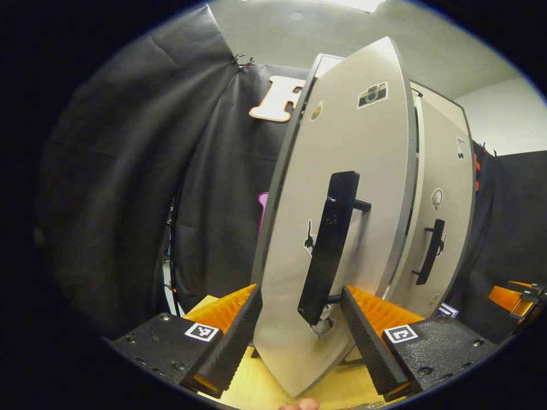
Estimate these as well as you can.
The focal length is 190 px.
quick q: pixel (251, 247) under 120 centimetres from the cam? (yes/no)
yes
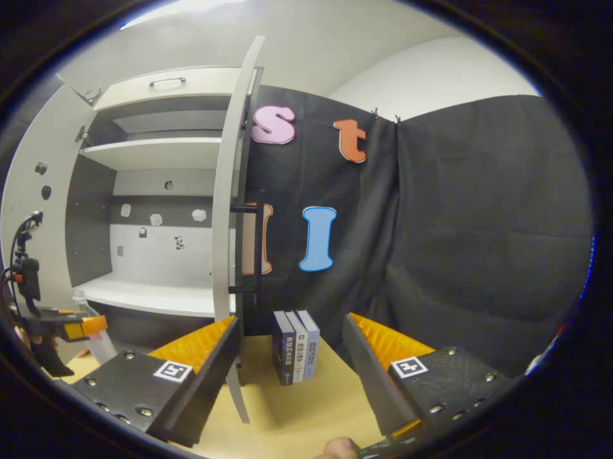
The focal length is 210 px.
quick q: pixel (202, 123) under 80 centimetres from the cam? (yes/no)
yes
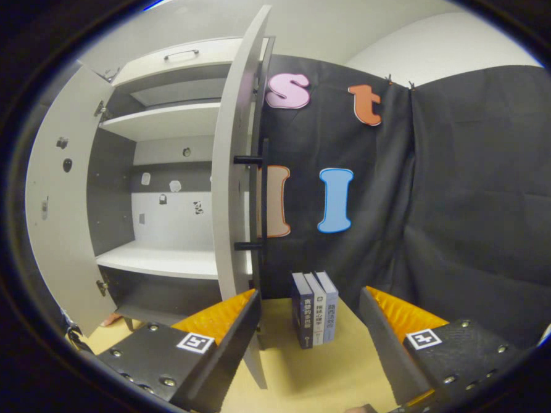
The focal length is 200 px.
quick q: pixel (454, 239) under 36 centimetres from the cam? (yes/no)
no
